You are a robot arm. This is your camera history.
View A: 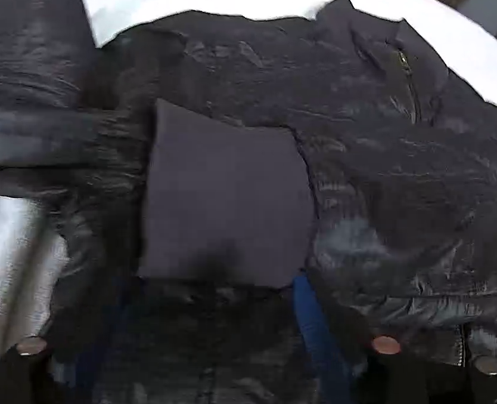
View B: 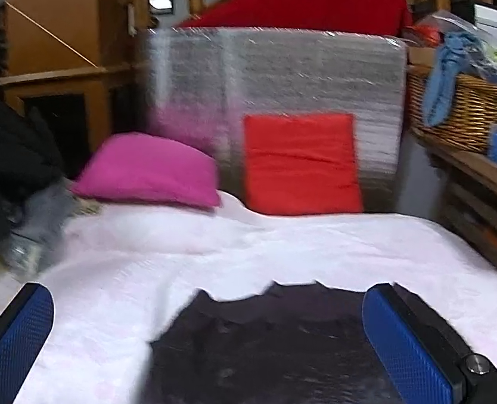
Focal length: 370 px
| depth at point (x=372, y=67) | 46 in |
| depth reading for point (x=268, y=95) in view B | 49 in |
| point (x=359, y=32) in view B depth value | 45 in |
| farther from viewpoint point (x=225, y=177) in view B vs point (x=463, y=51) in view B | Point (x=225, y=177) in view B |
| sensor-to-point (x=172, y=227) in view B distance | 36 in |
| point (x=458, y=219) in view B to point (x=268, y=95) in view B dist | 35 in |
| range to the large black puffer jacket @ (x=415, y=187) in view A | 10 in |
